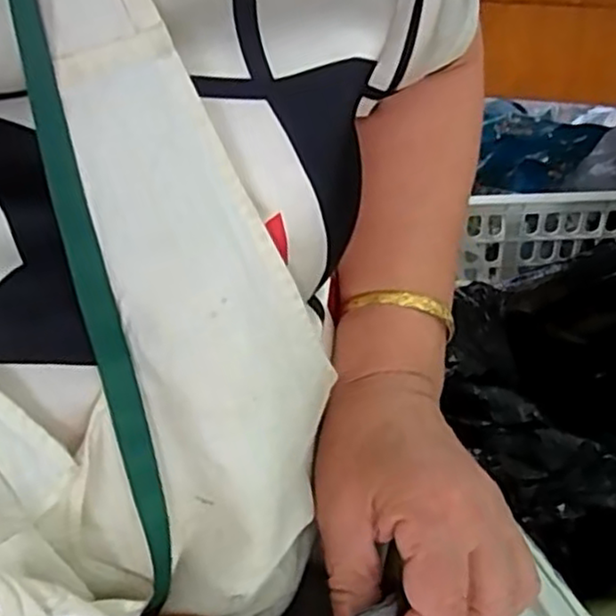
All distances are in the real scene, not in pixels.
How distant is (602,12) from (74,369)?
508mm

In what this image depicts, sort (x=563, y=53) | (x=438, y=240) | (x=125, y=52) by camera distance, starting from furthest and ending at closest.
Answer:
(x=563, y=53)
(x=438, y=240)
(x=125, y=52)

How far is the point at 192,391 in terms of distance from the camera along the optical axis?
0.208m

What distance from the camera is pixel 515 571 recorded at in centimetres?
27.0

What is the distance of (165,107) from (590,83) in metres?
0.505

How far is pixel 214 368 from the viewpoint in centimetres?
20.6

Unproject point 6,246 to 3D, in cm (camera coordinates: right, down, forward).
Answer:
(-7.4, -1.5, 18.2)

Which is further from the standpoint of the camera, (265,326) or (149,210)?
(265,326)

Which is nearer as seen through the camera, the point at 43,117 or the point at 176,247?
the point at 43,117

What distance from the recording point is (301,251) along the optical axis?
22.7 centimetres

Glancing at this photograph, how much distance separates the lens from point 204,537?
0.852ft

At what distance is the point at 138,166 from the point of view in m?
0.177

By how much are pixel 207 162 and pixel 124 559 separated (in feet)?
0.487

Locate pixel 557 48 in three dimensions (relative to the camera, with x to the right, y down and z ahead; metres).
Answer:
(0.206, -0.214, 0.563)

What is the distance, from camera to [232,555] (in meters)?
0.253

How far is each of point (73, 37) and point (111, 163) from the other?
0.092 feet

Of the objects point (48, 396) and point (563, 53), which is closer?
point (48, 396)

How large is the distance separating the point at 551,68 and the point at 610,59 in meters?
0.047

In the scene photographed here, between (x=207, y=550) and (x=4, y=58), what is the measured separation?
0.576ft

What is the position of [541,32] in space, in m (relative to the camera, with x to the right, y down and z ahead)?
(0.191, -0.225, 0.559)

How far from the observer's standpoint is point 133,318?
0.196 metres

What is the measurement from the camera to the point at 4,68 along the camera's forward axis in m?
0.166

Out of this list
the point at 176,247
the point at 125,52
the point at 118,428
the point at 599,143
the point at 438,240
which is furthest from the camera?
the point at 599,143
